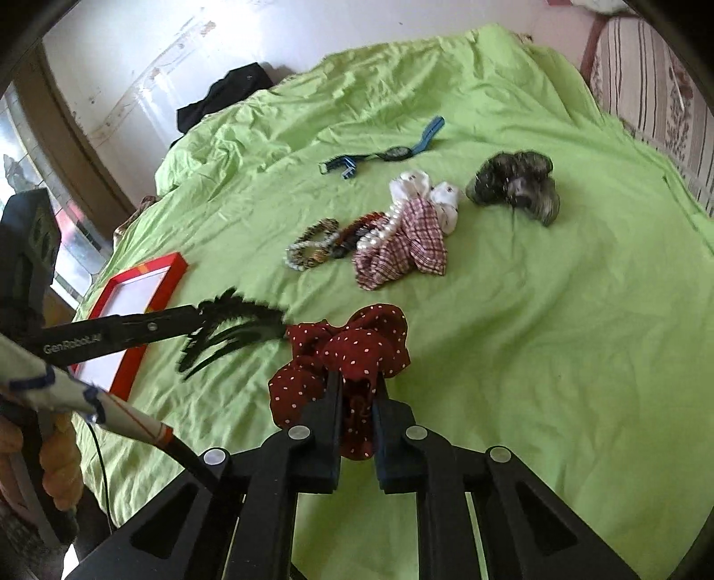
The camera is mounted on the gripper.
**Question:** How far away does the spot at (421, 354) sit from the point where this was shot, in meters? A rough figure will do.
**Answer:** roughly 0.18 m

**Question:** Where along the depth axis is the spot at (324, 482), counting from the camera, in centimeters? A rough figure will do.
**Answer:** roughly 6 cm

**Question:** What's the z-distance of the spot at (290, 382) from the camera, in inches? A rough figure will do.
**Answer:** roughly 5 in

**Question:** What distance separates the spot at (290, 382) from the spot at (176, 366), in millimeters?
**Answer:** roughly 212 mm

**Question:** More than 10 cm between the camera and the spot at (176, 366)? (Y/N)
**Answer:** Y

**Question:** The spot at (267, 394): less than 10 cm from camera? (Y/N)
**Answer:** N

